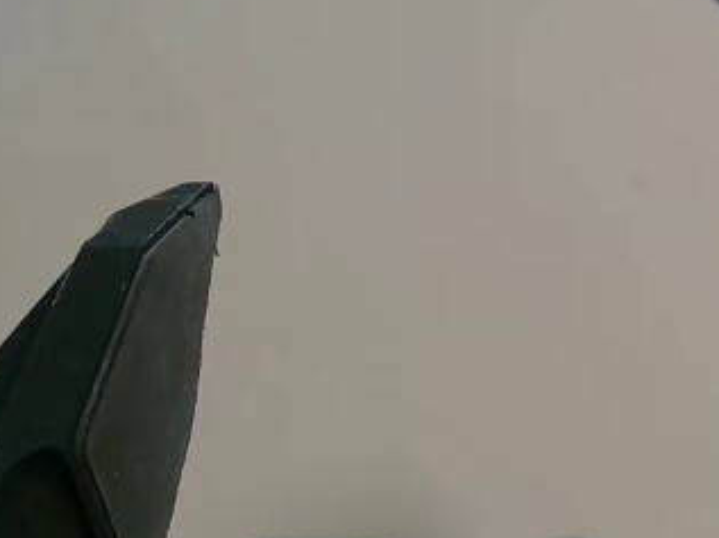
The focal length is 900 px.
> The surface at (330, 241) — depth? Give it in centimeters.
It's 27.7 cm away.
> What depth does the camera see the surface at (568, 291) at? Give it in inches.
About 10.3 in.
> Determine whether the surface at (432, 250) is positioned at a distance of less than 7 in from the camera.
no
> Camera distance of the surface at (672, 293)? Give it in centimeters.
26.0 cm or so.
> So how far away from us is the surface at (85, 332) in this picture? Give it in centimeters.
Depth: 9.2 cm.
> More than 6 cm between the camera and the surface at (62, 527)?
yes
